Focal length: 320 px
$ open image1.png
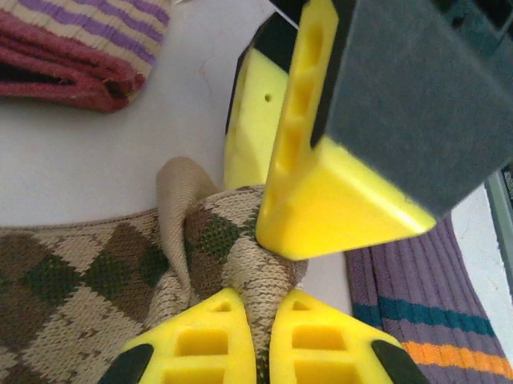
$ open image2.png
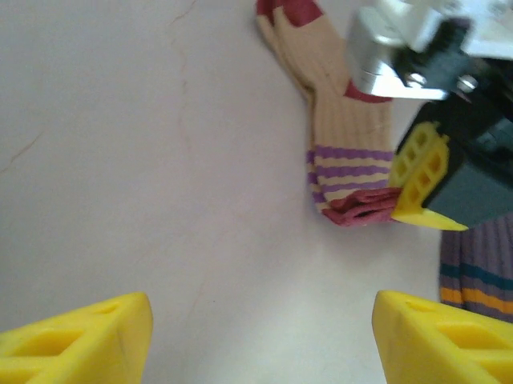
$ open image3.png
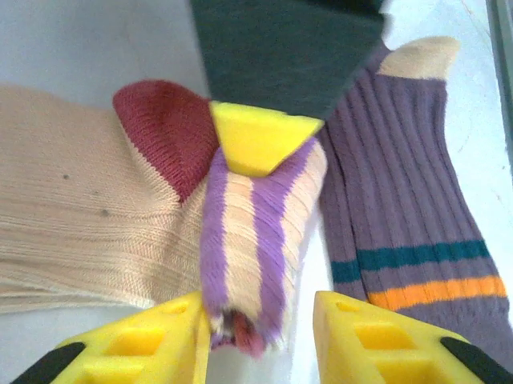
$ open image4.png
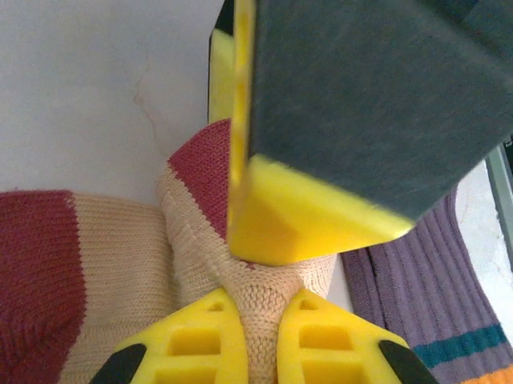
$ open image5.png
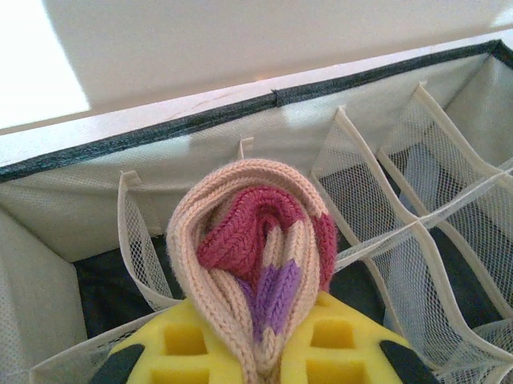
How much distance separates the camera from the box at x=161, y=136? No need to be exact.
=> About 0.15 m
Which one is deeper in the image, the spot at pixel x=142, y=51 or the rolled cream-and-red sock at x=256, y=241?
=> The spot at pixel x=142, y=51
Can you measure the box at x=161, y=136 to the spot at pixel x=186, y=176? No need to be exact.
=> About 0.03 m
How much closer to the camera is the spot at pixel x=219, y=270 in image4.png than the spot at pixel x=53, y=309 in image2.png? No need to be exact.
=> 0.10 m
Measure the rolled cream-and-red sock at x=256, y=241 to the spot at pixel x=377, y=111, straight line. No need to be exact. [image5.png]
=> About 0.17 m
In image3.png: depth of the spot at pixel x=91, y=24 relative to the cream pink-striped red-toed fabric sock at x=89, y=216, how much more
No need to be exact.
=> About 0.04 m
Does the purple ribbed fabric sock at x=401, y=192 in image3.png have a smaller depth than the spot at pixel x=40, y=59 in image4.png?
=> No
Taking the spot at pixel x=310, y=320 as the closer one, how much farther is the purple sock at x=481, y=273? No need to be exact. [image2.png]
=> About 0.03 m
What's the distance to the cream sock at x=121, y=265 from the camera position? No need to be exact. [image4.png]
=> About 0.10 m
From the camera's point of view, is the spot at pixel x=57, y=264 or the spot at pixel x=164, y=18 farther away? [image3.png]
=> The spot at pixel x=164, y=18
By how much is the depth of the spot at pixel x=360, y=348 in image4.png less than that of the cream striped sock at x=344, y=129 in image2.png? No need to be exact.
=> 0.23 m
